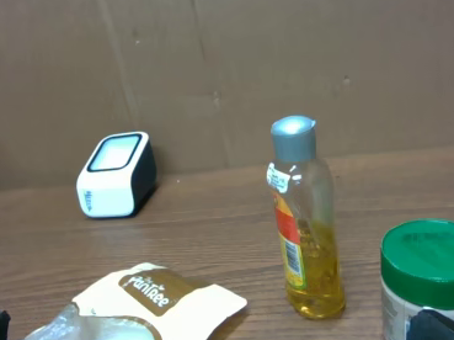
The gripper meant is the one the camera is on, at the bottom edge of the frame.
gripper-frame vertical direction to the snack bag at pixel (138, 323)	down
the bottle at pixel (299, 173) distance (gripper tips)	20 centimetres
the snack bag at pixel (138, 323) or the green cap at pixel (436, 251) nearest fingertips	the green cap
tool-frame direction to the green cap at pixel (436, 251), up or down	down
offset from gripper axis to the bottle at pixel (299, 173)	6 centimetres right and 4 centimetres down
